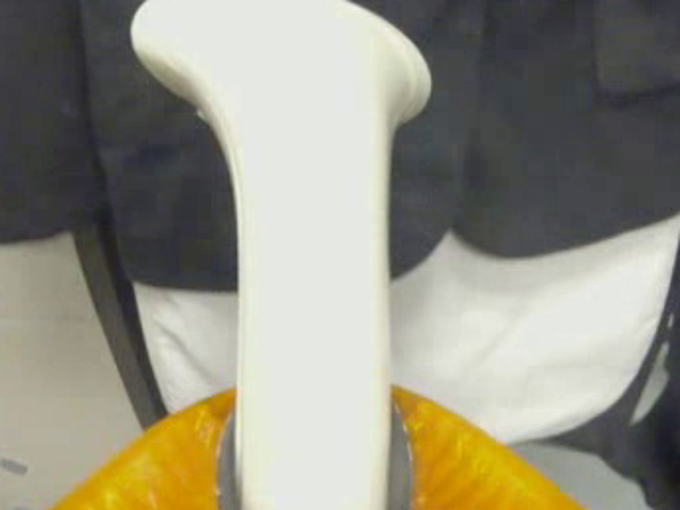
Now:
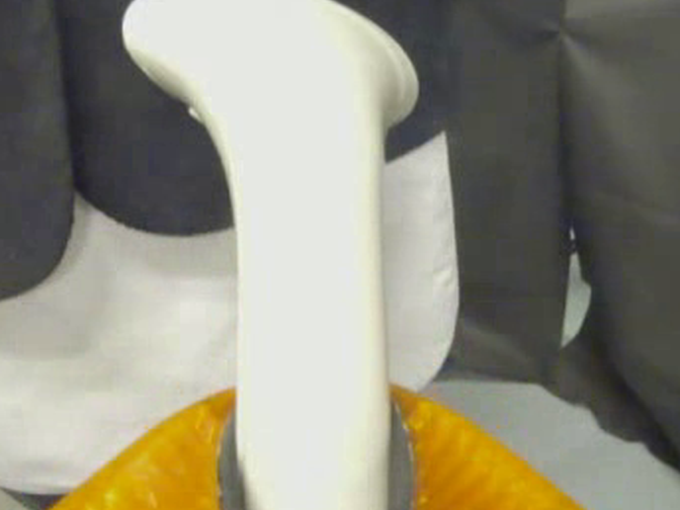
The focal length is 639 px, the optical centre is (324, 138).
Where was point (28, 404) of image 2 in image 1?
hidden
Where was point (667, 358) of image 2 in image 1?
out of view
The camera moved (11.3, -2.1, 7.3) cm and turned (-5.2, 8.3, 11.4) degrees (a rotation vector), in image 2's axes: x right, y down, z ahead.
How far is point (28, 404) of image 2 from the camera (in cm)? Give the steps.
Same point in image 1: hidden, so can't triangulate
Depth ≈ 26.6 cm
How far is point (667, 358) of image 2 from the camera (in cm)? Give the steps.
Same point in image 1: out of view, so can't triangulate
Depth ≈ 94.3 cm
